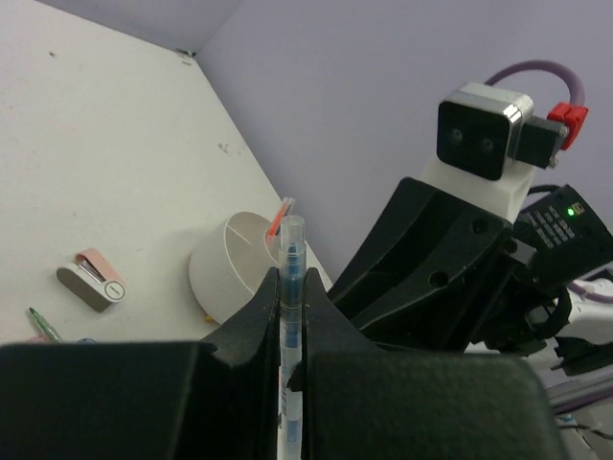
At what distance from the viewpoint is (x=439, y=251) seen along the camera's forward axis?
0.179 m

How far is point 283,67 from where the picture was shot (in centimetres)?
82.4

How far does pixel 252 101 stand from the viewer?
0.867 metres

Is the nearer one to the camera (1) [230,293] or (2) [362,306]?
(2) [362,306]

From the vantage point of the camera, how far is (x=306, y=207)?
2.786ft

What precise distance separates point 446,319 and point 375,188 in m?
0.613

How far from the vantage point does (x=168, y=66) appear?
29.64 inches

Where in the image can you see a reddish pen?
(281, 214)

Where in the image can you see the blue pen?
[290,273]

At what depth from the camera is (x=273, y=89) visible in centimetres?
84.1

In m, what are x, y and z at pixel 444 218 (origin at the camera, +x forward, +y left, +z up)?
(0.196, -0.070, 0.008)

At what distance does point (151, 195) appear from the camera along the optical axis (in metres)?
0.527

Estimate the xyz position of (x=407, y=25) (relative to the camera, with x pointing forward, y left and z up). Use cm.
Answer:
(71.0, -18.2, 39.8)

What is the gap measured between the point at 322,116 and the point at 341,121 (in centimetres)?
4.5

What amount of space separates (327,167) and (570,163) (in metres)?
0.451

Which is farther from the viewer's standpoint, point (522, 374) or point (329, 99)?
point (329, 99)

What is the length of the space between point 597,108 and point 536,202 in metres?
0.520

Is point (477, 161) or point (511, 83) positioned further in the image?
point (511, 83)

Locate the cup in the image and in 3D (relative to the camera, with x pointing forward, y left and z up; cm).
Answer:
(225, 278), at (43.9, 10.2, -5.3)

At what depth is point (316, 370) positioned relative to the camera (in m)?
0.033
